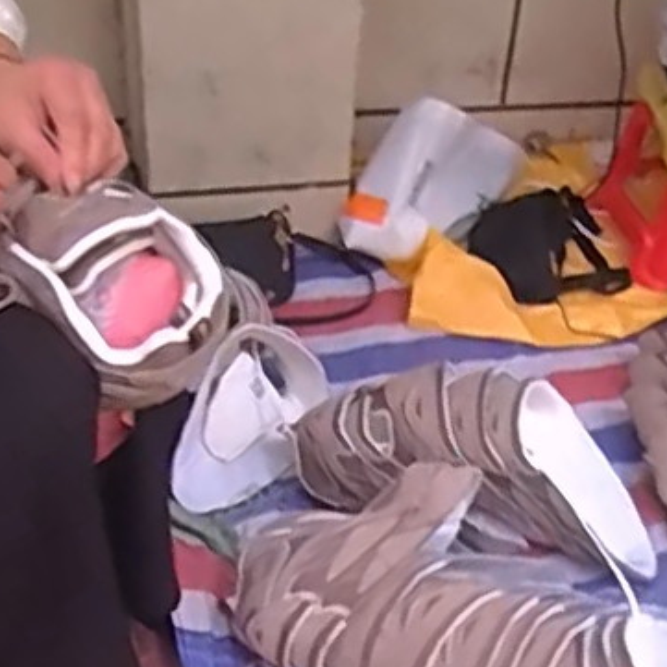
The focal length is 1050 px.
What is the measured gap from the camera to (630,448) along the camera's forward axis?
1.32 metres

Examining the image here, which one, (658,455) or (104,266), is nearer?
(104,266)

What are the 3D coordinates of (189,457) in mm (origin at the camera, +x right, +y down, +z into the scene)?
(-163, 140, 1186)

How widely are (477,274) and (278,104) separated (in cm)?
37.2

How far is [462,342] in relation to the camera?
1485 millimetres

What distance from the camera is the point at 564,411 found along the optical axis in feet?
4.16

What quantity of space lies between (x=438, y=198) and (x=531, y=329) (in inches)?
9.98

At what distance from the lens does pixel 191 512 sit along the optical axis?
1155 millimetres

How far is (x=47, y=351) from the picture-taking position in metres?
0.66

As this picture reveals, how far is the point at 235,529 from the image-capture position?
115.7 centimetres

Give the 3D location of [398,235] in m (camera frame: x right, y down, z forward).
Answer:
(0.096, -0.145, 1.567)

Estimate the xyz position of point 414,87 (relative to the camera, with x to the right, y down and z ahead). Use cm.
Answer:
(14.5, -43.5, 189.2)

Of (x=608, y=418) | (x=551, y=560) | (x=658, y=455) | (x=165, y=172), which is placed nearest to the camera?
(x=551, y=560)

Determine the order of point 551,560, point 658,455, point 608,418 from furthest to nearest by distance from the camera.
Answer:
1. point 608,418
2. point 658,455
3. point 551,560

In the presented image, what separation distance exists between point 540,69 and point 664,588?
1074mm

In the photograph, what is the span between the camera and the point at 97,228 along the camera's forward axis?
2.203 feet

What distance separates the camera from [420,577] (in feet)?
3.08

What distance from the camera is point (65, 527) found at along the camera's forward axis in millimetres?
721

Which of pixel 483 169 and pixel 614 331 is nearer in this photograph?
pixel 614 331

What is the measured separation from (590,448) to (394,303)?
40.9 centimetres

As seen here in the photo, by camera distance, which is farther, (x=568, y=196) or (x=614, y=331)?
(x=568, y=196)

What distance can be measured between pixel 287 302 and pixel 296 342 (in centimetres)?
27.3

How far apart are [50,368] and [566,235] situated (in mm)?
1158
